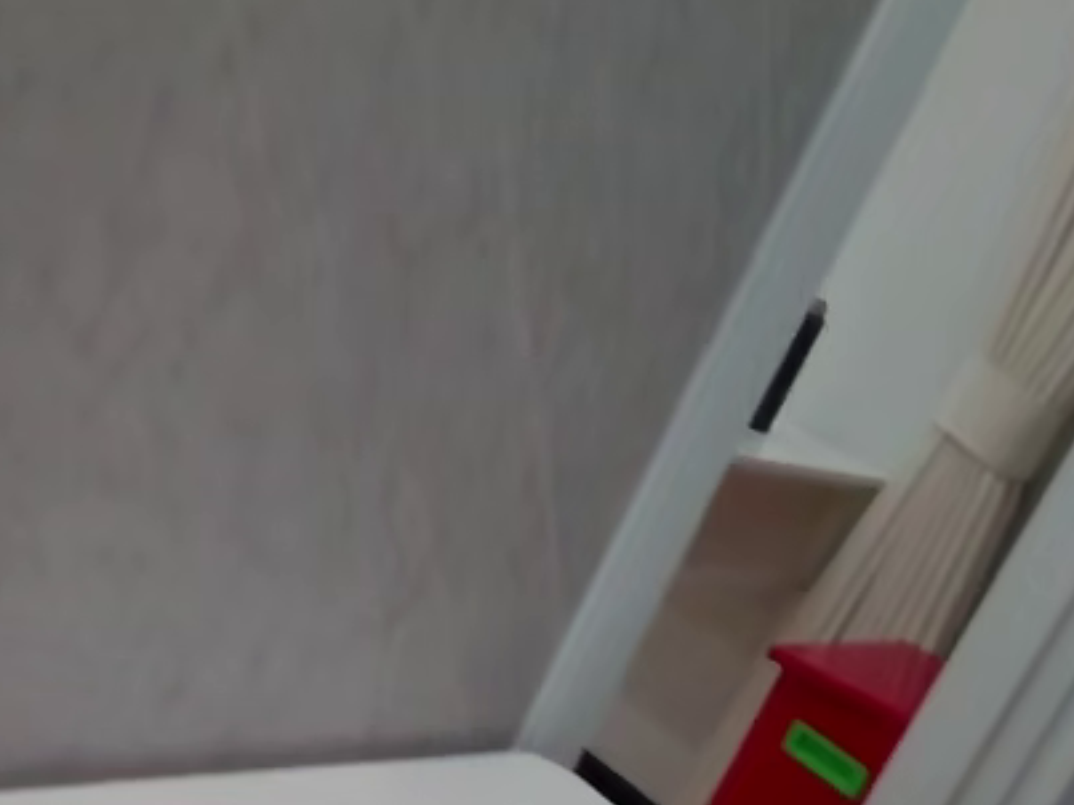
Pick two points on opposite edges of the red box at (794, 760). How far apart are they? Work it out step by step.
True size ~ 12.6 cm
Edges: (746, 734), (863, 799)
Size in the image = sqrt((863 - 746)**2 + (799 - 734)**2) = 134 px
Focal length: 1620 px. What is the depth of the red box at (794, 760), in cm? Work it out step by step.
Distance = focal length * true size / size in the image = 1620 * 12.6 / 134 = 152.3 cm
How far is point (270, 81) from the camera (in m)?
0.510
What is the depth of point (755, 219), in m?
0.729
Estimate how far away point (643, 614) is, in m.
0.840
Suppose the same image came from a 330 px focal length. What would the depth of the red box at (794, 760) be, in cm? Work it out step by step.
Distance = focal length * true size / size in the image = 330 * 12.6 / 134 = 31.0 cm
